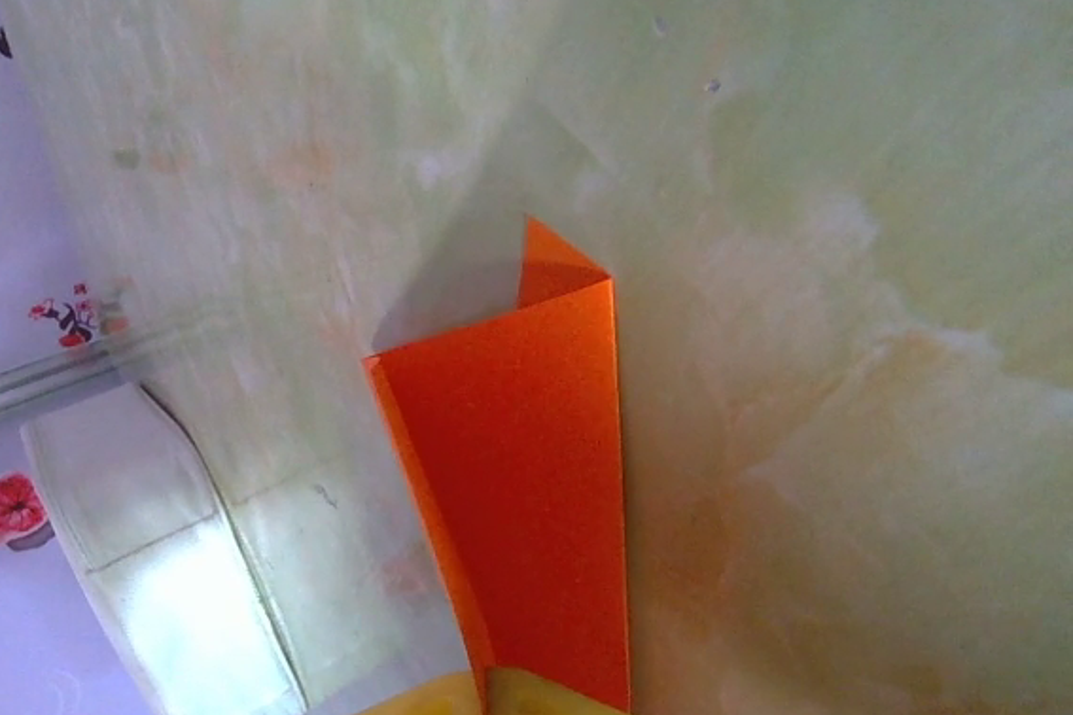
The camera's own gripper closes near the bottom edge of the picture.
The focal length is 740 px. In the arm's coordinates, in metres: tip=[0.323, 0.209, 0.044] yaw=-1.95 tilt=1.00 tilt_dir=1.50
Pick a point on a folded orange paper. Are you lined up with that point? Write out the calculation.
Folded orange paper: at (525, 494)
Where the gripper would land if lowered straight down: (668, 587)
Offset right in the picture ≈ -0.018 m
Offset up in the picture ≈ 0.012 m
Picture right, in the arm's axes = (cos(yaw), sin(yaw)) = (cos(-1.95), sin(-1.95)) = (-0.370, -0.929)
Picture up, in the arm's axes = (-sin(yaw), cos(yaw)) = (0.929, -0.370)
Move = offset right × picture right + offset up × picture up = -0.018 × (-0.370, -0.929) + 0.012 × (0.929, -0.370) = (0.018, 0.012) m
Goal = tip + move = (0.323, 0.209) + (0.018, 0.012) = (0.341, 0.221) m
Length of the move = √(0.018² + 0.012²) = 0.022 m
Lined up (within 0.02 m)? 0.022 ≥ 0.02, so no
